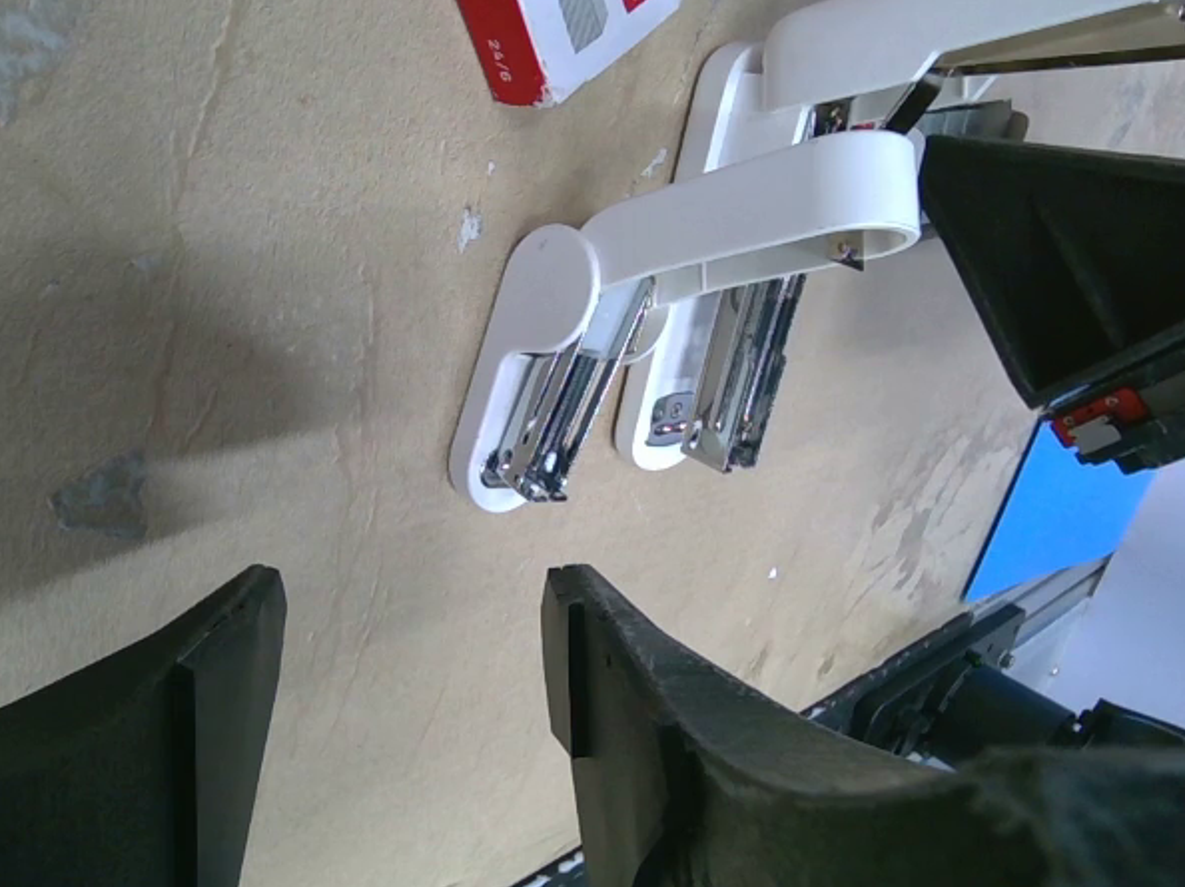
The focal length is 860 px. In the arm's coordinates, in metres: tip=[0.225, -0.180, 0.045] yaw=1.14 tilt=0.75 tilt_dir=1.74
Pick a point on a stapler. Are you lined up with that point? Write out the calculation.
Stapler: pixel (765, 206)
Going straight down, the gripper lands at: (317, 497)
Error right in the image ~ 0.054 m
Error up in the image ~ 0.061 m
Image right, in the arm's axes = (cos(yaw), sin(yaw)) = (cos(1.14), sin(1.14)) = (0.418, 0.909)
Image up, in the arm's axes = (-sin(yaw), cos(yaw)) = (-0.909, 0.418)
Move = error right * image right + error up * image up = 0.054 * (0.418, 0.909) + 0.061 * (-0.909, 0.418) = (-0.033, 0.075) m
New position = tip + move = (0.225, -0.180) + (-0.033, 0.075) = (0.192, -0.105) m
Length of the move = sqrt((-0.033)**2 + 0.075**2) = 0.082 m
Lined up (within 0.02 m)? 0.082 >= 0.02, so no
